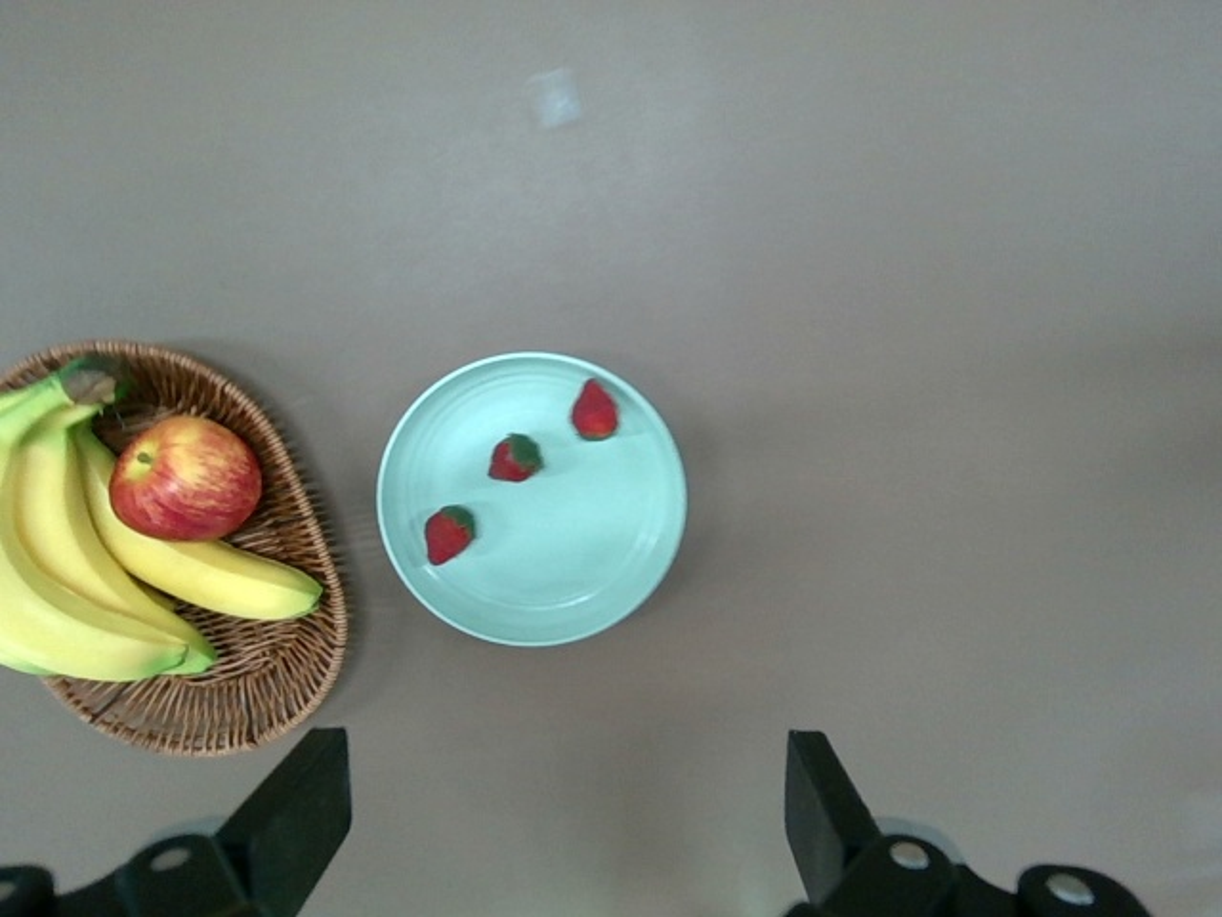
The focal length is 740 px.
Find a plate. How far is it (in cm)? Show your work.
Position in the image: (631, 566)
Edge pixels: (377, 499), (686, 499)
Span in pixels = 686 - 377 = 309 px
Actual span: about 19.9 cm
Depth = focal length * actual span / span in pixels = 740 * 19.9 / 309 = 47.7 cm
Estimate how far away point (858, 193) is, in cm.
47.0
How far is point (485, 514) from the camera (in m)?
0.498
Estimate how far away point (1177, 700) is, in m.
0.573
